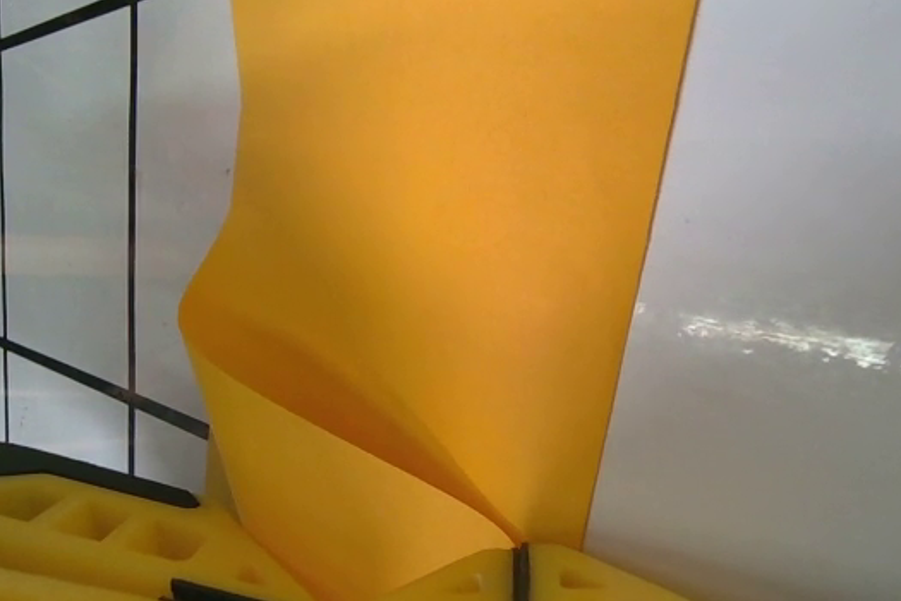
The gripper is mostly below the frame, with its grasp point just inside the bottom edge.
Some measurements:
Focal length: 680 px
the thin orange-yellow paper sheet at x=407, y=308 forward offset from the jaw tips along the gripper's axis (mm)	30
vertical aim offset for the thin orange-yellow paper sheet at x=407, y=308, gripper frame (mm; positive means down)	-28
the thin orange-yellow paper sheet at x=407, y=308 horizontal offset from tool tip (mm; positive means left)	18
